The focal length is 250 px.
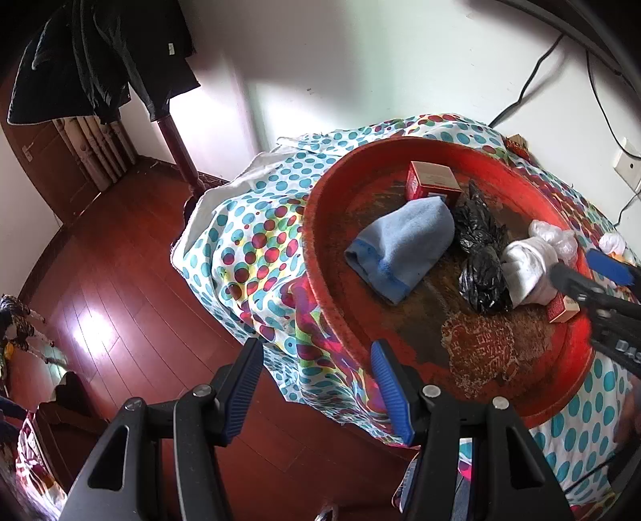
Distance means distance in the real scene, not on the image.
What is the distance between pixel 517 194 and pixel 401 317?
25.9cm

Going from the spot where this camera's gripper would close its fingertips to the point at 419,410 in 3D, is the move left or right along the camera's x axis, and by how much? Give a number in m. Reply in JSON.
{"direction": "right", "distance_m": 0.034}

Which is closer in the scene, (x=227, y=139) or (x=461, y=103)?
(x=461, y=103)

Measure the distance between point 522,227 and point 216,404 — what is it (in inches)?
13.48

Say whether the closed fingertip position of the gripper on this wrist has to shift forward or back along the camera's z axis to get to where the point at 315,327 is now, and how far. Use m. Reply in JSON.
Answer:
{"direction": "forward", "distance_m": 0.081}

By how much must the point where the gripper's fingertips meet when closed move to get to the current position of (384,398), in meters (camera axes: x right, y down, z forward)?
(0.029, 0.016, -0.040)

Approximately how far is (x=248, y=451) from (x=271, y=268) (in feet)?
2.06

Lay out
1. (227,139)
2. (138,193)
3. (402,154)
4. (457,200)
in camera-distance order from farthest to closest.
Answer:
(138,193)
(227,139)
(402,154)
(457,200)

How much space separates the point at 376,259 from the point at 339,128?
1.766 ft

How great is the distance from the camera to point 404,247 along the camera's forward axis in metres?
0.18

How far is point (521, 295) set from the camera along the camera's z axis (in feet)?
0.49

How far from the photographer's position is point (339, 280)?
0.20 m

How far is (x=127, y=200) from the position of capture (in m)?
1.39

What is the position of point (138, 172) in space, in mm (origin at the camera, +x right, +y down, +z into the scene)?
(-1565, -918, 1607)

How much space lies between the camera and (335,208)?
0.23 m

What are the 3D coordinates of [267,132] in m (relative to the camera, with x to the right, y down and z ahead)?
(-0.168, -0.492, 0.722)

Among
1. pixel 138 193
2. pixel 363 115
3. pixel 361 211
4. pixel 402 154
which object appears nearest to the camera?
pixel 361 211

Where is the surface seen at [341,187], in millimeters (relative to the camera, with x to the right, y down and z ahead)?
(25, -90, 237)

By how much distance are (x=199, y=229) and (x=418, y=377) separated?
463 millimetres

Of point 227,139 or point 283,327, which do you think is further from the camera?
point 227,139

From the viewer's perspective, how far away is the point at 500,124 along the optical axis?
312 mm

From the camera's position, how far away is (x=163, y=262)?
102.2 cm

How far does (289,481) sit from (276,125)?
1.11 m

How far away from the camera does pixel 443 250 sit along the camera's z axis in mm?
186

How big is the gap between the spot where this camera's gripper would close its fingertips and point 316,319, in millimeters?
66

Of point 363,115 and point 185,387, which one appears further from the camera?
point 185,387

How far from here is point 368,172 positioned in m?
0.26
